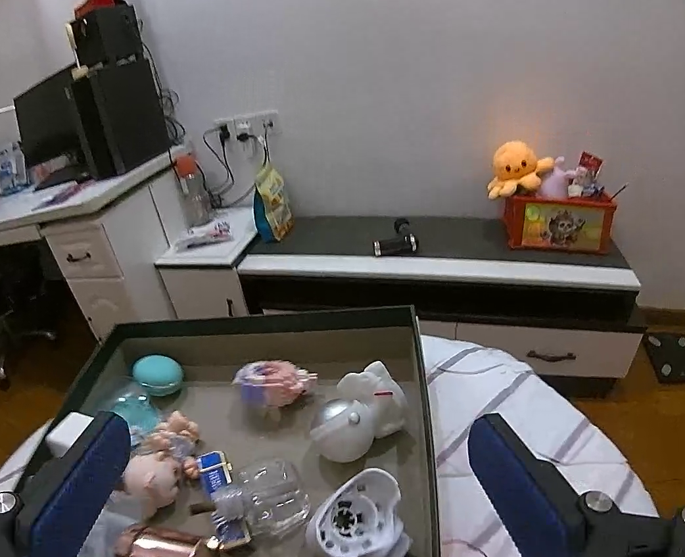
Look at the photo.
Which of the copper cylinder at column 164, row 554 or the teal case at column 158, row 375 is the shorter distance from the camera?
the copper cylinder
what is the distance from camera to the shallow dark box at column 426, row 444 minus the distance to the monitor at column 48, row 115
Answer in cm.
-100.9 centimetres
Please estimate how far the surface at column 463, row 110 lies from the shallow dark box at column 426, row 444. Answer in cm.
113.4 centimetres
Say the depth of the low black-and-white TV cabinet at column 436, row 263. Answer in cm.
106.1 centimetres
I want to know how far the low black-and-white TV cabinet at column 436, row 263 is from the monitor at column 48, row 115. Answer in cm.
155.9 centimetres
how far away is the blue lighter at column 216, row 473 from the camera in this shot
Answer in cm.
24.0 centimetres
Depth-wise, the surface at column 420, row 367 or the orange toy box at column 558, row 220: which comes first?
the surface at column 420, row 367
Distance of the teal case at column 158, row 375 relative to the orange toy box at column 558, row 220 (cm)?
106.2 centimetres
